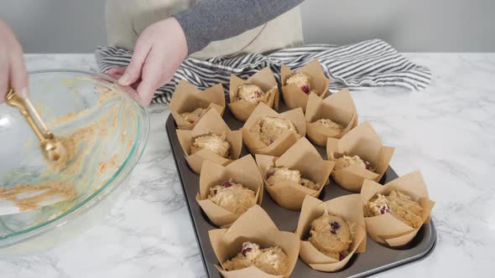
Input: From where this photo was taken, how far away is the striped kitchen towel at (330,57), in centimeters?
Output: 112.9 centimeters
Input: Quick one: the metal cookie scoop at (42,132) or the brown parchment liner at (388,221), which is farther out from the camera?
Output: The metal cookie scoop
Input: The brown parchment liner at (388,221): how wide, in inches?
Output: 3.6 inches
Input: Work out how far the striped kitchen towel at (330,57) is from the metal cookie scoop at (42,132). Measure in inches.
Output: 19.7 inches
